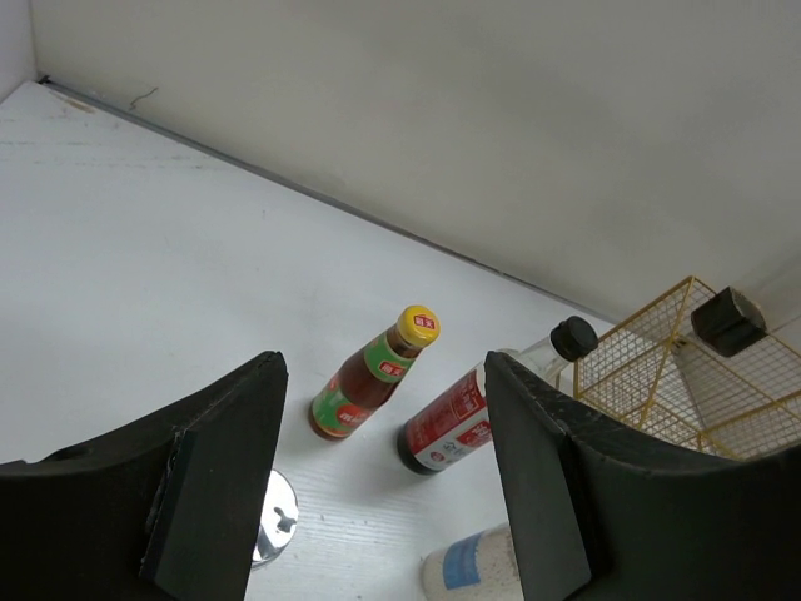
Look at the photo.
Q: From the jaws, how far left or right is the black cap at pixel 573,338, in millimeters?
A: Right 133mm
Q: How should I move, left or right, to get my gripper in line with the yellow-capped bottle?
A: Left
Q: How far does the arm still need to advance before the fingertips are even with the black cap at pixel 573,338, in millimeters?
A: 130mm
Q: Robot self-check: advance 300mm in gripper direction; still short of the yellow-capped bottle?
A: No
